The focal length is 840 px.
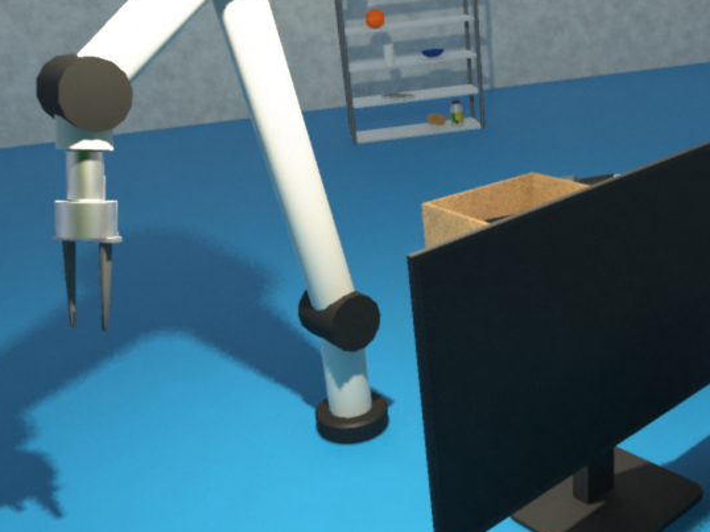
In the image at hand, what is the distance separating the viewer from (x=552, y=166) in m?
2.72

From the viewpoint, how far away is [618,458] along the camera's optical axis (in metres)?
1.18

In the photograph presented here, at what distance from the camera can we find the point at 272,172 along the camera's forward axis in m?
1.17

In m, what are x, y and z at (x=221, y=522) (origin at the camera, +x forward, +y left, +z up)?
(1.170, 0.186, -0.355)

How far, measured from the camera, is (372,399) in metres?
1.37

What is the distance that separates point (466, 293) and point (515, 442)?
21.3 centimetres

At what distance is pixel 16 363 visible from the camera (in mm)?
1749

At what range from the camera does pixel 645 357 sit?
108.2cm

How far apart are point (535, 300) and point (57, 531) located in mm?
755

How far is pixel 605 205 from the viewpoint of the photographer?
96.0 cm

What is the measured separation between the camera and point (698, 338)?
115.4 cm

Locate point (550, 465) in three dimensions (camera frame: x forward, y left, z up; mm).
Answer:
(1007, -236, -240)

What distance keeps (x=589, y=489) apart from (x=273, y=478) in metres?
0.46

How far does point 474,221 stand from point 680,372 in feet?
1.78

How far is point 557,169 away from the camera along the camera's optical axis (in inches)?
105.71

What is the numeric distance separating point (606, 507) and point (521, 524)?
0.369 ft

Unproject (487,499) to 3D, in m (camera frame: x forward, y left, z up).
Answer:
(0.947, -0.150, -0.264)
